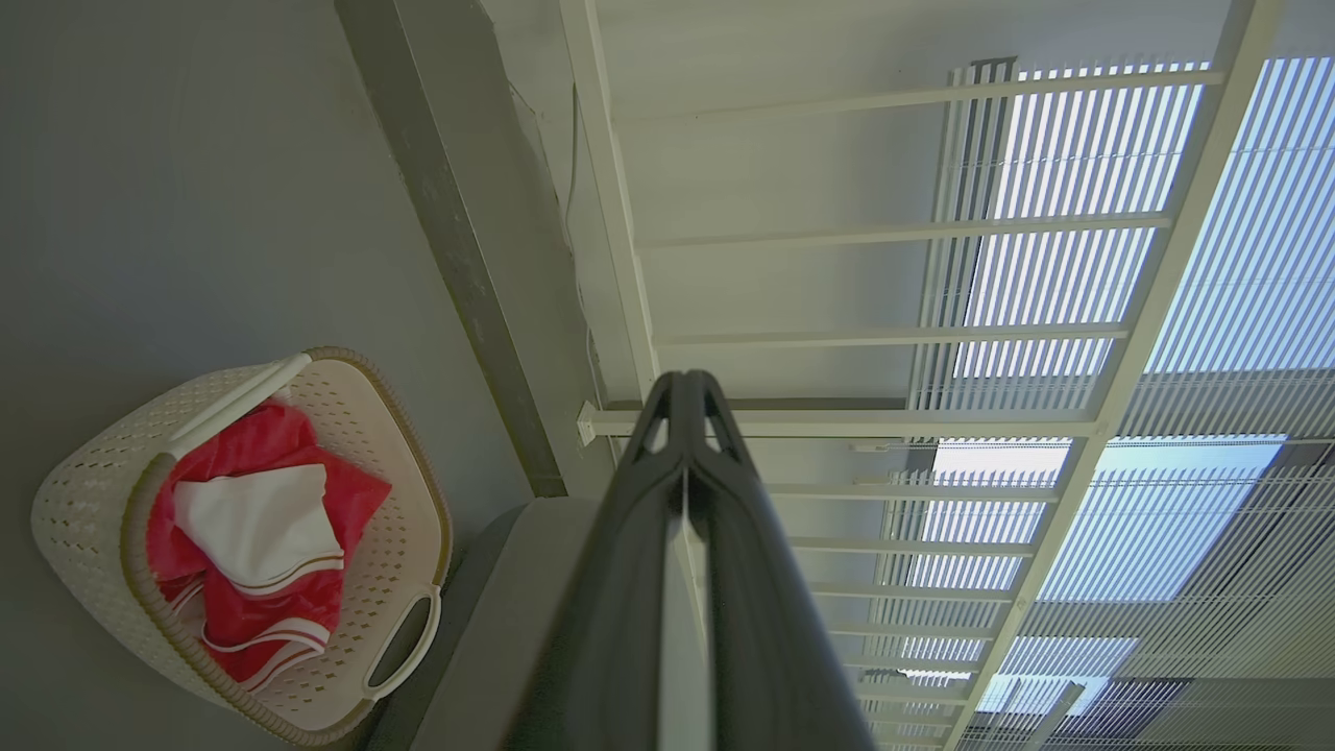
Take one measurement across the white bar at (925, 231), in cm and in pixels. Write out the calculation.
Physical size ≈ 83.2 cm
Edges: (637, 248), (1171, 218)
Apparent size = √((1171 - 637)² + (248 - 218)²) = 535 px
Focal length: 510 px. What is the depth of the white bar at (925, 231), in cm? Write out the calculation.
Depth = focal length · physical size / apparent size = 510 · 83.2 / 535 = 79.3 cm
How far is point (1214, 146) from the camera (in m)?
0.656
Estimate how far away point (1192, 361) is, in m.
0.993
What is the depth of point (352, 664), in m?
0.437
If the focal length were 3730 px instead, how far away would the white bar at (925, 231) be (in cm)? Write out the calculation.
Depth = focal length · physical size / apparent size = 3730 · 83.2 / 535 = 580.1 cm
